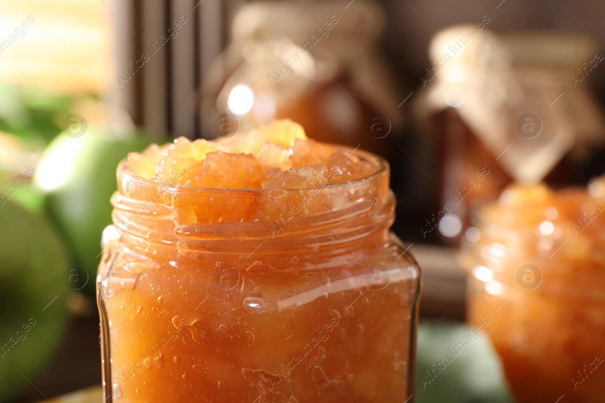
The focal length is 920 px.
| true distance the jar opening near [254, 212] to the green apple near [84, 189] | 18.2 centimeters |
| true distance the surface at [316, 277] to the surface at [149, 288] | 3.7 centimeters |
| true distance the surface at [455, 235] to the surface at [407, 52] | 11.3 centimeters |
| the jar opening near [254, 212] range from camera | 20.1 centimeters |
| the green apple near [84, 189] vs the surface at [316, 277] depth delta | 16.3 centimeters |
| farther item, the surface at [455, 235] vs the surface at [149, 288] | the surface at [455, 235] |
